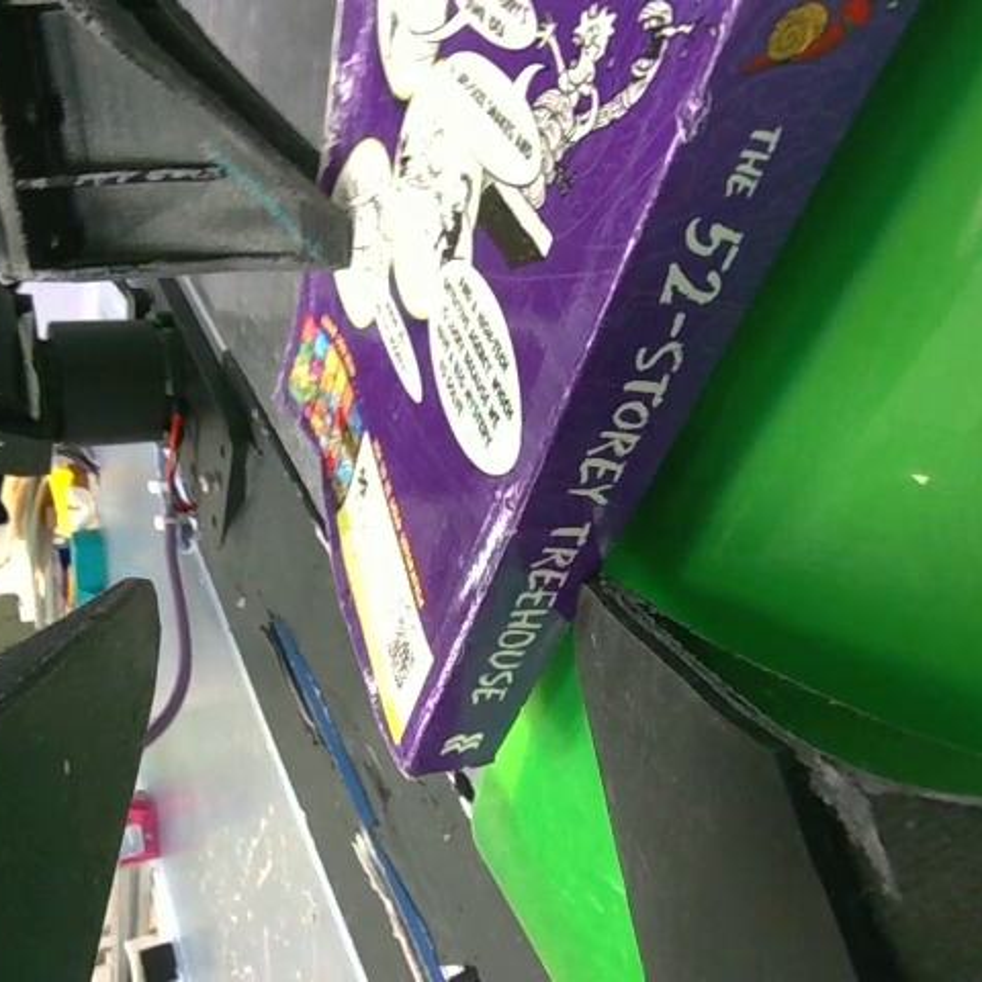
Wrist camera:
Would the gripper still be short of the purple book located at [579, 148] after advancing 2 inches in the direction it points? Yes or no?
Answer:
No.
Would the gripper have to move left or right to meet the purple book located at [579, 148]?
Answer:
Right.
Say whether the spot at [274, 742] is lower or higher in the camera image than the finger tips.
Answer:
Lower.
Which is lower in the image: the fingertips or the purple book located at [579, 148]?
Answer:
The fingertips.
